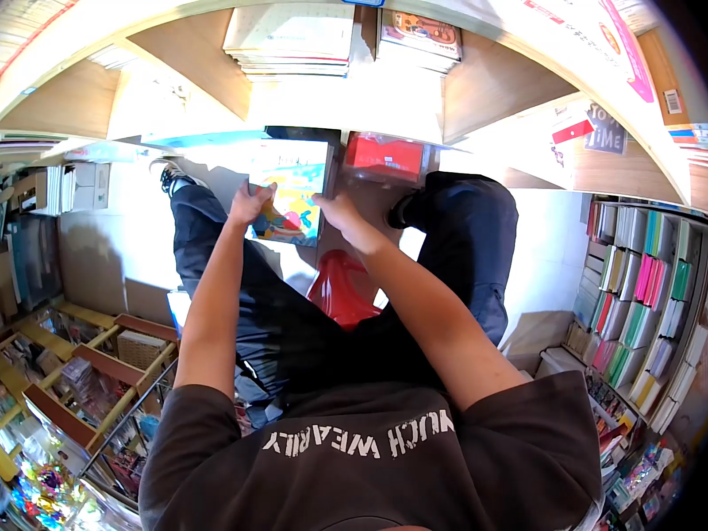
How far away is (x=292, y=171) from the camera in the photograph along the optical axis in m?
0.553

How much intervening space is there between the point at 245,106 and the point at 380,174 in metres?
0.413

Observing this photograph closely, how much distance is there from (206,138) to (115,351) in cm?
109.8

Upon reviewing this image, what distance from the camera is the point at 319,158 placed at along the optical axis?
0.542 m

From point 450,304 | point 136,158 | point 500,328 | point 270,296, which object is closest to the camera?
point 450,304

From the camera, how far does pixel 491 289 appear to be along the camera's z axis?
16.56 inches

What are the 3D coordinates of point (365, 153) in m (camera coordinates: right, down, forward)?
(0.035, -0.300, 0.691)

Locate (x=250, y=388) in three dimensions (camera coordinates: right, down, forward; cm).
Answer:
(-18.9, 23.2, 44.7)

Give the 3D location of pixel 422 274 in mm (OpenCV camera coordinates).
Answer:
(97, 12, 376)

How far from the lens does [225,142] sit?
2.265ft

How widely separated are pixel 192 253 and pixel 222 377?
374 mm

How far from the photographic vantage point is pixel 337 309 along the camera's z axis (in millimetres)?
658

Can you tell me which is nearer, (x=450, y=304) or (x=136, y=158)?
(x=450, y=304)

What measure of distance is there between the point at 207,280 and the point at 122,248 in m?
1.018

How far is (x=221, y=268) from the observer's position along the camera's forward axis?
40.4 centimetres

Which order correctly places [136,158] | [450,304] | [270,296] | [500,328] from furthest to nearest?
1. [136,158]
2. [270,296]
3. [500,328]
4. [450,304]

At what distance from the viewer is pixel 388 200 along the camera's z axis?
0.977 meters

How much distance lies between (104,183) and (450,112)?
1.358m

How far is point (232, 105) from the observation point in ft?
1.192

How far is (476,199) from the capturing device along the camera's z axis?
448mm

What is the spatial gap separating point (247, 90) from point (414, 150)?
46.8cm

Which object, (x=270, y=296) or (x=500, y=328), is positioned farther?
(x=270, y=296)
